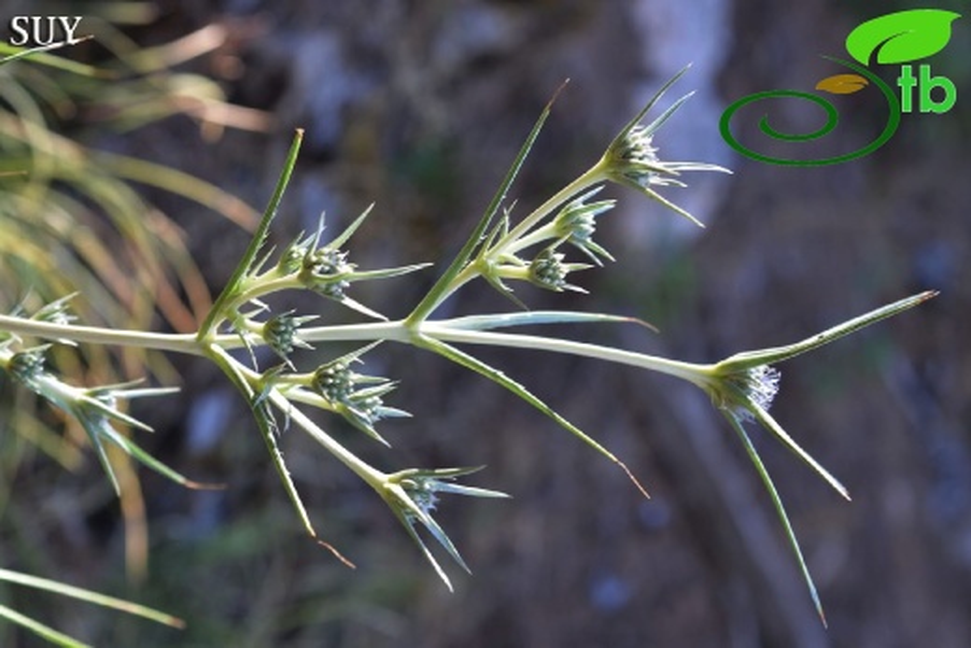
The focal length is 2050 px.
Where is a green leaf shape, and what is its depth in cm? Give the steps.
Location: (779, 510)
Edges: (731, 413), (824, 626)
Size in pixels = √((824 − 731)² + (626 − 413)²) = 232 px
Real size ≈ 3.0 cm
Distance from the camera = focal length × real size ÷ size in pixels = 2050 × 3.0 ÷ 232 = 26.5 cm
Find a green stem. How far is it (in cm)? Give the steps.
Location: (572, 350)
Edges: (422, 327), (706, 368)
Size in pixels = √((706 − 422)² + (368 − 327)²) = 287 px
Real size ≈ 3.7 cm
Distance from the camera = focal length × real size ÷ size in pixels = 2050 × 3.7 ÷ 287 = 26.4 cm
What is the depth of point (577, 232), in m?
0.281
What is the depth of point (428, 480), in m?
0.279
